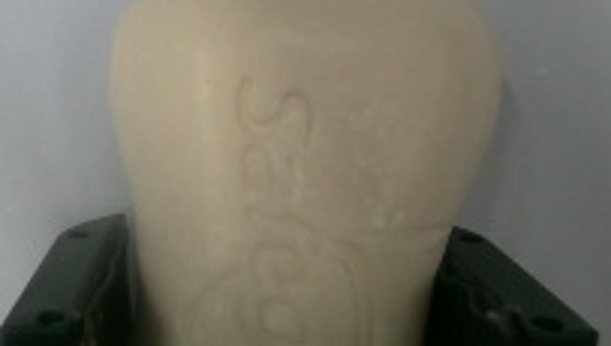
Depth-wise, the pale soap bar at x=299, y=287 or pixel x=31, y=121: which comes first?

pale soap bar at x=299, y=287

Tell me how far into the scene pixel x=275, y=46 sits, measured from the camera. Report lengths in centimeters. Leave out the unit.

7.3

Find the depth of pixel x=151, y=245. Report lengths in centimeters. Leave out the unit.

7.8

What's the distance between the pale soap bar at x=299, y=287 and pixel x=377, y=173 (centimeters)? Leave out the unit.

1.5

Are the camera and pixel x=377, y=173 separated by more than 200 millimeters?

Nope.

